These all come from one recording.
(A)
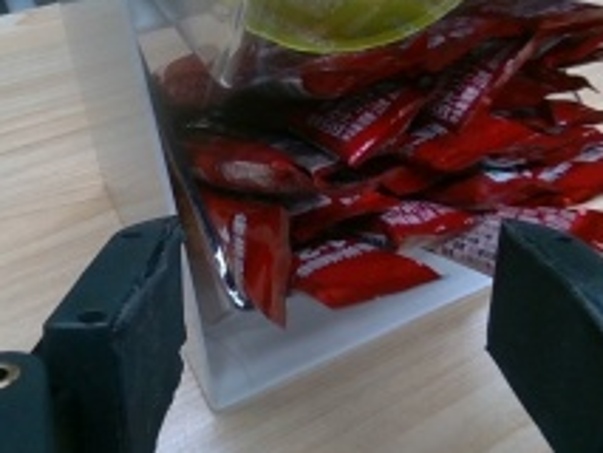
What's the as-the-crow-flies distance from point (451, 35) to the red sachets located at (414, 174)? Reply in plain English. Best guess: 3.6cm.
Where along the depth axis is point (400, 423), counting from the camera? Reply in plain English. Estimated at 21.2cm.
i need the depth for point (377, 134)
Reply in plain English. Somewhere near 13.4cm.
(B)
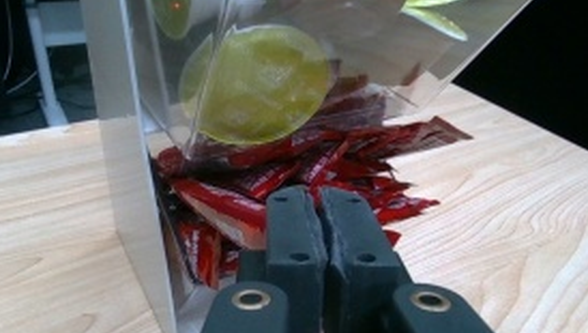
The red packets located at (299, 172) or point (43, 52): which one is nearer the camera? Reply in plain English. Looks like the red packets located at (299, 172).
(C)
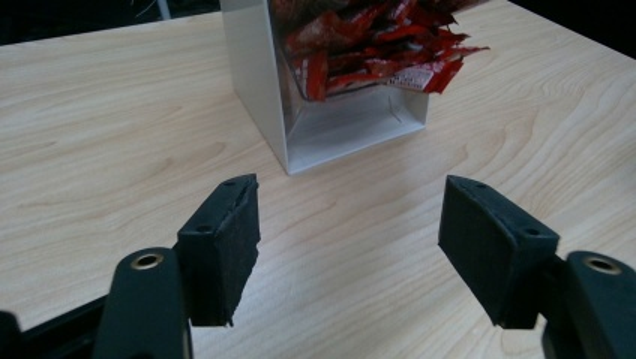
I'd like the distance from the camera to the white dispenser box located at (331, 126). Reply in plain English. Estimated at 28.5cm.
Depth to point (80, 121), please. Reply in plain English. Maybe 27.1cm.
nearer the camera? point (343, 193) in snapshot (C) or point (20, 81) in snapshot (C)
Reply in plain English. Pretty sure it's point (343, 193) in snapshot (C).
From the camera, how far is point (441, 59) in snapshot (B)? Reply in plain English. Point (441, 59) in snapshot (B) sits about 19.5cm away.
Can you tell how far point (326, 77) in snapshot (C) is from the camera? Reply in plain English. Looks like 17.4cm.
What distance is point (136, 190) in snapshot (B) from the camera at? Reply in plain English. That's 23.1cm.
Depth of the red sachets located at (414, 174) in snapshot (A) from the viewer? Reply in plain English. Around 15.4cm.
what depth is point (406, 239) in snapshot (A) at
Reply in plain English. About 14.1cm.
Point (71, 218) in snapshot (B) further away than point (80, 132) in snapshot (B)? no
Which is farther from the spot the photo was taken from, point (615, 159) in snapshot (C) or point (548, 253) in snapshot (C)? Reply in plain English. Point (615, 159) in snapshot (C) is more distant.
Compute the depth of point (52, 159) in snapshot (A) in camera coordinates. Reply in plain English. Point (52, 159) in snapshot (A) sits about 28.5cm away.
